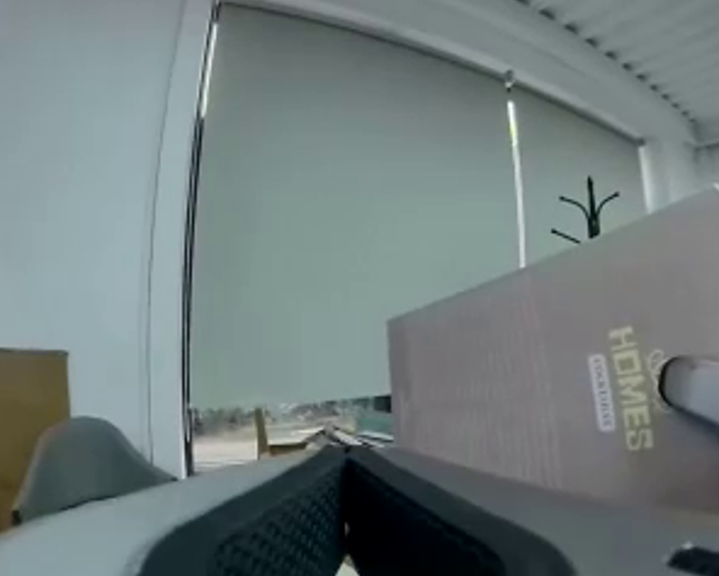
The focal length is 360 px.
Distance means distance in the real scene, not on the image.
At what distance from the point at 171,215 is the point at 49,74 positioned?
0.725 m

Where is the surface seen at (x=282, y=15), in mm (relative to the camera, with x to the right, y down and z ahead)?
(-348, -1279, 1443)

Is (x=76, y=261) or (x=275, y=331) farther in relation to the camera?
(x=275, y=331)

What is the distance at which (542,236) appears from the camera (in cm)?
203.2

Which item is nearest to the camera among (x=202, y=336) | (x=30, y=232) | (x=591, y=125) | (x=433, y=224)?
(x=30, y=232)

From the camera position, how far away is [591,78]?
207.3 centimetres

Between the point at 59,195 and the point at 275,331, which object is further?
the point at 275,331

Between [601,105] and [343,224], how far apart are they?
219.2 centimetres

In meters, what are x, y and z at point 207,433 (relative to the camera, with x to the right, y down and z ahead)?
(-0.633, 0.622, 1.416)

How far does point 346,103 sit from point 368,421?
134.6cm

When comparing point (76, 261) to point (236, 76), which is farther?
point (236, 76)

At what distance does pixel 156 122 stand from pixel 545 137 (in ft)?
7.149

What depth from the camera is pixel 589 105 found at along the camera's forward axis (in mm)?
2184

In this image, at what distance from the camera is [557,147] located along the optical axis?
2142mm

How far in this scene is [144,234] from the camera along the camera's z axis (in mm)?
1076

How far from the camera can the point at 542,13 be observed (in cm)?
178.4

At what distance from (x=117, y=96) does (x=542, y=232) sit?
2198mm

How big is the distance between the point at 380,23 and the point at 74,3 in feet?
4.502

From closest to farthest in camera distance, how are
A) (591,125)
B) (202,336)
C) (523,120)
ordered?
(202,336), (523,120), (591,125)

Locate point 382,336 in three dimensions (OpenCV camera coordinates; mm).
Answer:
(102, 215, 1602)

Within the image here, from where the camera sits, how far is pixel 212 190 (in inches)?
52.27

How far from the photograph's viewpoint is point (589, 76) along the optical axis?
6.732ft

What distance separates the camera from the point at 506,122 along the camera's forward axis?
6.413 feet
